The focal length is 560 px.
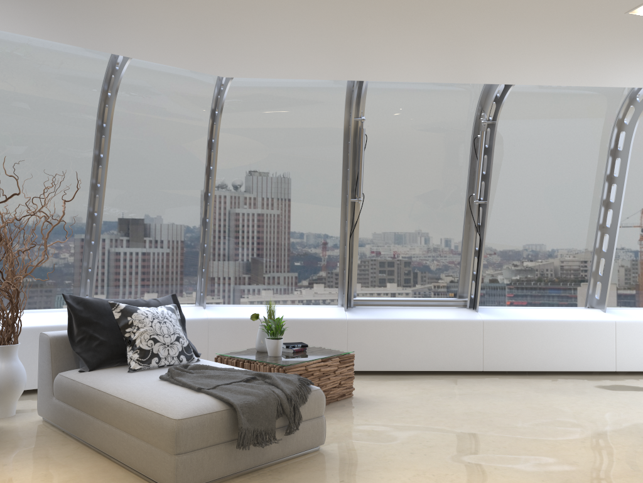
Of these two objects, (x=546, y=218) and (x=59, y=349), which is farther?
(x=546, y=218)

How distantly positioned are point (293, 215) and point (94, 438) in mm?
3436

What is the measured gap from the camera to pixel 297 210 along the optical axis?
6.44m

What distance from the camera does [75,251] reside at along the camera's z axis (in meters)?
5.72

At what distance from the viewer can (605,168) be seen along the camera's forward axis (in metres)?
6.47

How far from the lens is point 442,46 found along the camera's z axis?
13.9ft

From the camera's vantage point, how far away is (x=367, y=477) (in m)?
3.29

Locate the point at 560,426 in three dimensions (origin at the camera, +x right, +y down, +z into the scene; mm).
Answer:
(1873, 1445, 4365)

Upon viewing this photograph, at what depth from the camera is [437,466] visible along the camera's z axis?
346 centimetres

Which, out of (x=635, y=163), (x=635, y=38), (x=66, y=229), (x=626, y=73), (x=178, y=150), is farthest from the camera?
(x=635, y=163)

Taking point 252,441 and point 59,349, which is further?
point 59,349

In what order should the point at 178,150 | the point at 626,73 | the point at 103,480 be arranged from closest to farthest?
the point at 103,480 < the point at 626,73 < the point at 178,150

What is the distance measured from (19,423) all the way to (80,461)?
1128mm

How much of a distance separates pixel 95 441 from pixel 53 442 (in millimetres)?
456

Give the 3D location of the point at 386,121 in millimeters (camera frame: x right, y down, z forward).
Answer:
(725, -1334, 6208)

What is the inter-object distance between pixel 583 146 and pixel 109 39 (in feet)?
16.8

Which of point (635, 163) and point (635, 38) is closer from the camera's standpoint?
point (635, 38)

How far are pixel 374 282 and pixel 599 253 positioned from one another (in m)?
2.73

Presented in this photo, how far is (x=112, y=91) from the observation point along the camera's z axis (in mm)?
5275

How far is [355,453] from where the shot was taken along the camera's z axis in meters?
3.68

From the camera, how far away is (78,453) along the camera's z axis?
3.63 metres

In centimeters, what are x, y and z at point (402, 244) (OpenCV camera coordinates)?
(96, 4, 659)

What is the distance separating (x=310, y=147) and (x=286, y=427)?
3549mm
